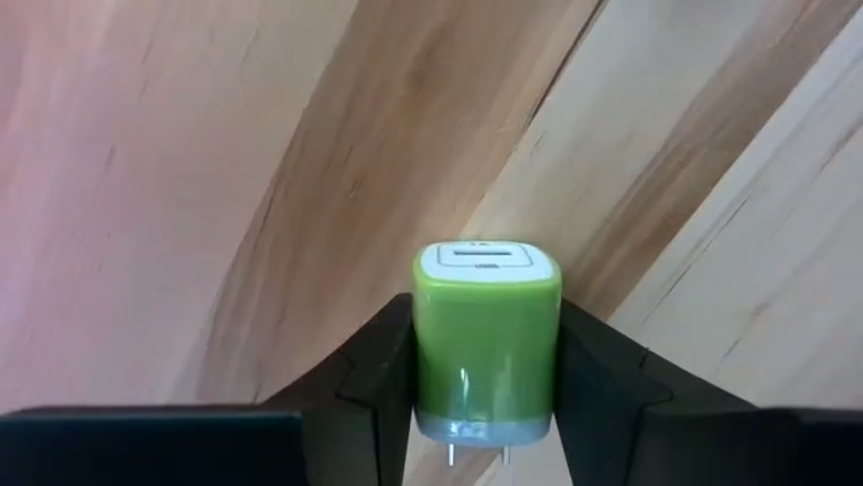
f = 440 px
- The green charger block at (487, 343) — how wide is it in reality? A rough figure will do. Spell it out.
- Three centimetres
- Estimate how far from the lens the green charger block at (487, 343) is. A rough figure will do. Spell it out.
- Eight centimetres
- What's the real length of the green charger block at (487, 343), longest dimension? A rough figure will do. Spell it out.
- Four centimetres
